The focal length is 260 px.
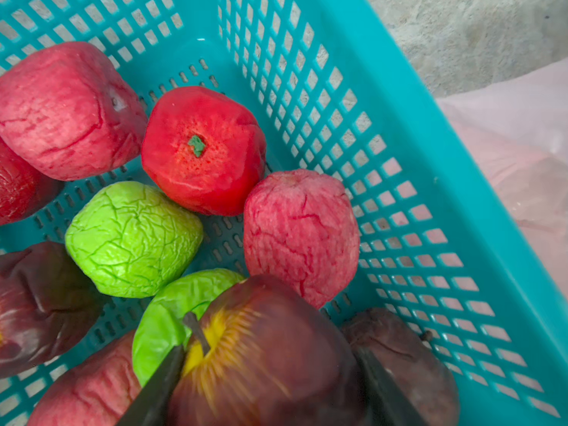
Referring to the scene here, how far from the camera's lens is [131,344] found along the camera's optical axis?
14.5 centimetres

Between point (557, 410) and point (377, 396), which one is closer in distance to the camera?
point (377, 396)

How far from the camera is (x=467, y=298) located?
11.1 cm

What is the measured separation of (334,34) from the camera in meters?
0.100

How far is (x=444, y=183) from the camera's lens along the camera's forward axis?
9.1cm

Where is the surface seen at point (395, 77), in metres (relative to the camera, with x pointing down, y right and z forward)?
(-0.045, 0.040, 0.093)

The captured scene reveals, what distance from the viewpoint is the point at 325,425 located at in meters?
0.066

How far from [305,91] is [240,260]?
0.117 metres

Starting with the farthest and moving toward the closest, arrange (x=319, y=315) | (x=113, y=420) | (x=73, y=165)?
(x=73, y=165) → (x=113, y=420) → (x=319, y=315)

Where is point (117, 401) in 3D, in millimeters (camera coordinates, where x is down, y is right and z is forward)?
(88, -83, 126)

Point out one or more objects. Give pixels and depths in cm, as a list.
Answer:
- dark red apple [271,387]: 6.4 cm

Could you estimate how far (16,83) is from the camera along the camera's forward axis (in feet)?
0.441

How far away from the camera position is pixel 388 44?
0.094 metres

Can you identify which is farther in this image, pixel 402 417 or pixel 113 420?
pixel 113 420

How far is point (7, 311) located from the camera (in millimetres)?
116

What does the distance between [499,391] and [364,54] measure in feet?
0.511

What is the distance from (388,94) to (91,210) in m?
0.148

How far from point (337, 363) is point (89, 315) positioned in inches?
5.70
